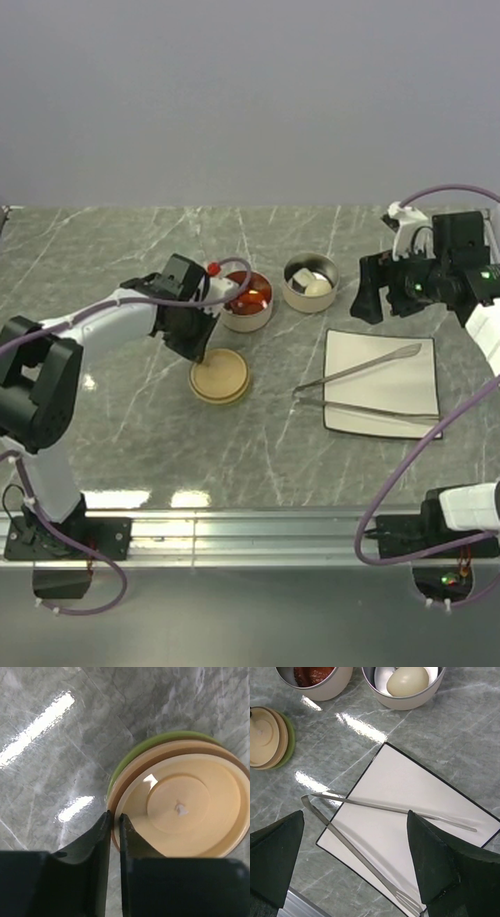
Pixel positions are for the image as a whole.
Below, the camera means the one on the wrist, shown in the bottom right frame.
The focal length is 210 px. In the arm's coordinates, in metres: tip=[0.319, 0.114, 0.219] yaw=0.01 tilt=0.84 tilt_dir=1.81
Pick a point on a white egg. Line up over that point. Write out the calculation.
White egg: pixel (407, 679)
Where the gripper would land: (388, 795)
Error right in the picture ~ 0.030 m
Error up in the picture ~ 0.168 m
Picture right, in the arm's axes = (cos(yaw), sin(yaw)) = (cos(0.01), sin(0.01)) = (1.000, 0.010)
Picture up, in the arm's axes = (-sin(yaw), cos(yaw)) = (-0.010, 1.000)
Move = error right * picture right + error up * picture up = 0.030 * (1.000, 0.010) + 0.168 * (-0.010, 1.000) = (0.028, 0.168) m
Target = tip + move = (0.319, 0.114) + (0.028, 0.168) = (0.347, 0.282) m
Distance to move = sqrt(0.028**2 + 0.168**2) = 0.170 m
Lined up to begin with (within 0.02 m)? 0.170 >= 0.02, so no
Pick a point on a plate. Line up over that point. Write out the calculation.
Plate: pixel (409, 781)
Where the gripper would land: (388, 795)
Error right in the picture ~ 0.033 m
Error up in the picture ~ 0.023 m
Picture right, in the arm's axes = (cos(yaw), sin(yaw)) = (cos(0.01), sin(0.01)) = (1.000, 0.010)
Picture up, in the arm's axes = (-sin(yaw), cos(yaw)) = (-0.010, 1.000)
Move = error right * picture right + error up * picture up = 0.033 * (1.000, 0.010) + 0.023 * (-0.010, 1.000) = (0.033, 0.023) m
Target = tip + move = (0.319, 0.114) + (0.033, 0.023) = (0.352, 0.137) m
Distance to move = sqrt(0.033**2 + 0.023**2) = 0.040 m
Lined up to begin with (within 0.02 m)? 0.040 >= 0.02, so no
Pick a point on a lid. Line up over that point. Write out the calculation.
Lid: pixel (258, 737)
Where the gripper would land: (388, 795)
Error right in the picture ~ -0.237 m
Error up in the picture ~ 0.102 m
Picture right, in the arm's axes = (cos(yaw), sin(yaw)) = (cos(0.01), sin(0.01)) = (1.000, 0.010)
Picture up, in the arm's axes = (-sin(yaw), cos(yaw)) = (-0.010, 1.000)
Move = error right * picture right + error up * picture up = -0.237 * (1.000, 0.010) + 0.102 * (-0.010, 1.000) = (-0.238, 0.100) m
Target = tip + move = (0.319, 0.114) + (-0.238, 0.100) = (0.081, 0.214) m
Distance to move = sqrt((-0.238)**2 + 0.100**2) = 0.258 m
Lined up to begin with (within 0.02 m)? 0.258 >= 0.02, so no
